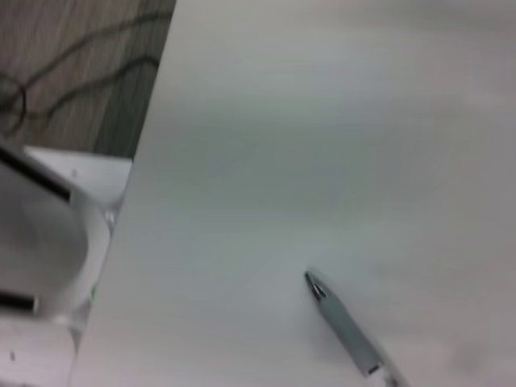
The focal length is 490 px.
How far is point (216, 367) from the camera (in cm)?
24.3
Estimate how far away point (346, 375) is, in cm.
23.4
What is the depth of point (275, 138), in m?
0.281
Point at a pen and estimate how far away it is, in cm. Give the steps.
Position in the image: (368, 360)
Edges: (338, 337), (357, 325)
Size in the image = sqrt((357 - 338)^2 + (337 - 325)^2) = 22 px
Physical size ≈ 1.1 cm
Depth = focal length * physical size / size in the image = 490 * 1.1 / 22 = 24.5 cm
